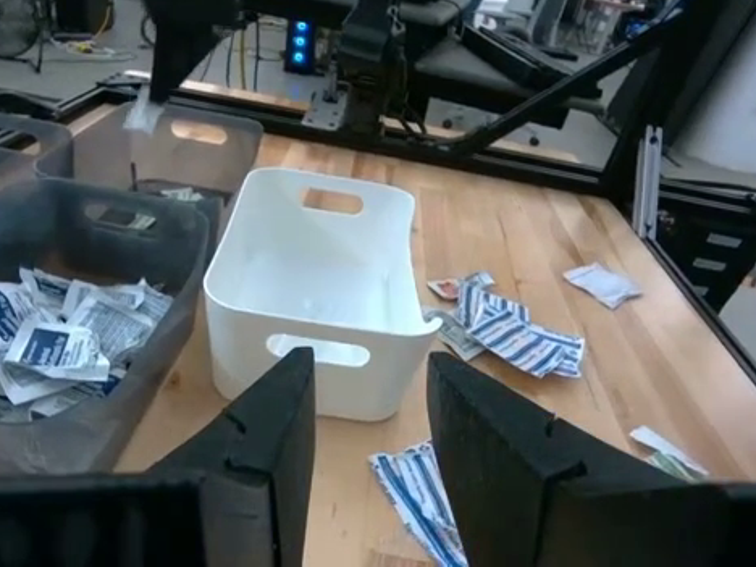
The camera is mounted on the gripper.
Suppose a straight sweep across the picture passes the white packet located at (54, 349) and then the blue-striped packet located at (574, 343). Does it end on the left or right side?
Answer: right
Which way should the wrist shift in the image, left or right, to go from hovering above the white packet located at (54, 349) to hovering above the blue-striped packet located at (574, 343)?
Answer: right
